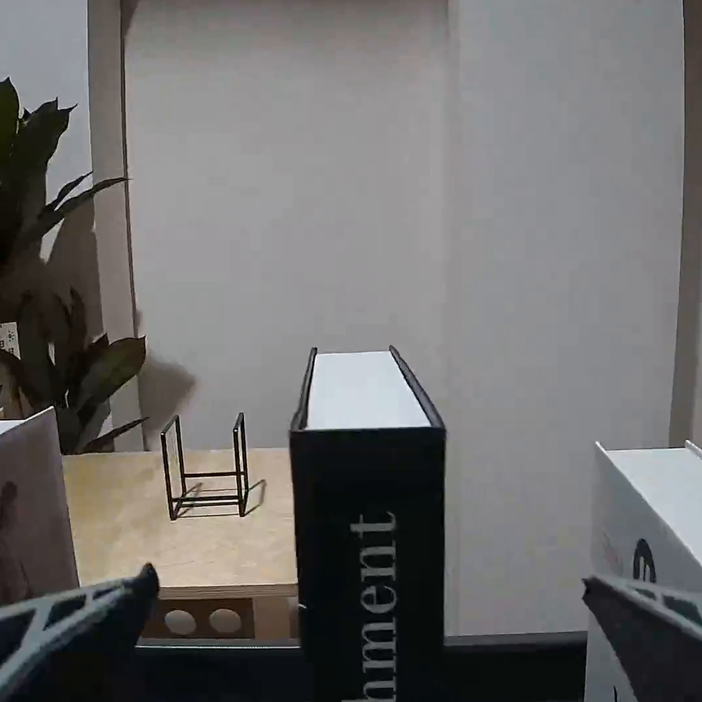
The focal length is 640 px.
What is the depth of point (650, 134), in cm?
138.3
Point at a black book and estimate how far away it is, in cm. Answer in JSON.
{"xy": [366, 437], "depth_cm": 16.3}
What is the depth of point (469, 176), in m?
1.391
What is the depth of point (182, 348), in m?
1.633
